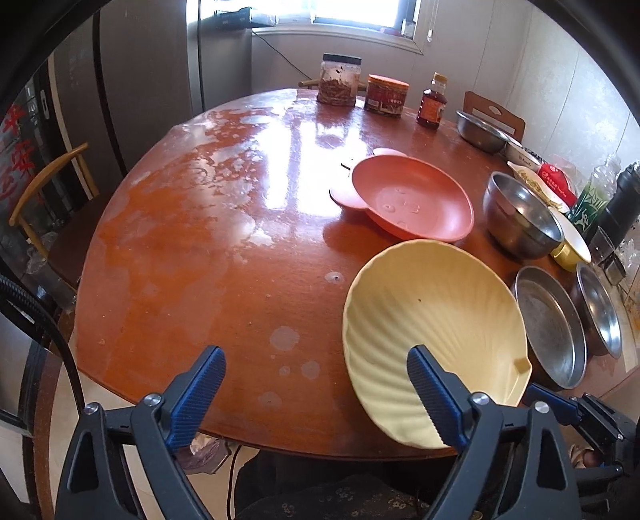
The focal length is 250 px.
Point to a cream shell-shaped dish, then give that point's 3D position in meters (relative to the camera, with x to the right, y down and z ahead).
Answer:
[432,320], at (0.083, 0.030, 0.163)

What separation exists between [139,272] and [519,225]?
1.150 ft

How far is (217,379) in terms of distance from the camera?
98 mm

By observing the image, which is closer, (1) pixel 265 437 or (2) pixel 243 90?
(1) pixel 265 437

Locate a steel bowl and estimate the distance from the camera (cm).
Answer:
(520, 216), 17.1 cm

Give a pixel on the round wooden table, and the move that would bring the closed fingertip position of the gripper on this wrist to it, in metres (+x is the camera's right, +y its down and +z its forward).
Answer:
(224,256), offset (-0.073, -0.052, 0.052)

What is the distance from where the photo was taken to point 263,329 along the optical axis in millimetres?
152

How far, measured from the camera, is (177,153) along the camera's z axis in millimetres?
287

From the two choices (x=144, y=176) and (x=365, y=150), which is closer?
(x=144, y=176)

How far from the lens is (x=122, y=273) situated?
162 mm

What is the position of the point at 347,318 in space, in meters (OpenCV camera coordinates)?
(0.016, 0.022, 0.131)

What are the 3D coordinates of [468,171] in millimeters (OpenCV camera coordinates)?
(268, -191, 347)

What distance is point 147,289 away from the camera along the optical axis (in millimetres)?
157

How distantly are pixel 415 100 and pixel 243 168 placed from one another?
53.37 inches

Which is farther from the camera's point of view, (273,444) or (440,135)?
(440,135)

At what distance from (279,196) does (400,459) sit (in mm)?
241

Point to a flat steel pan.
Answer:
(550, 326)

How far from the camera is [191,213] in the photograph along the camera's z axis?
0.210 meters

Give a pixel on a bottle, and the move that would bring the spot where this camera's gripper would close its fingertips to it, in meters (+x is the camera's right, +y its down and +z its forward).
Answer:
(432, 102), offset (0.271, -0.451, 0.290)

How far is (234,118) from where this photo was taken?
38.3cm

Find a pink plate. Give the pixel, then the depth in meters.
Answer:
(412, 198), 0.255 meters

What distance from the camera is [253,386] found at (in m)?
0.130

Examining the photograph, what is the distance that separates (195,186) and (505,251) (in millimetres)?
367
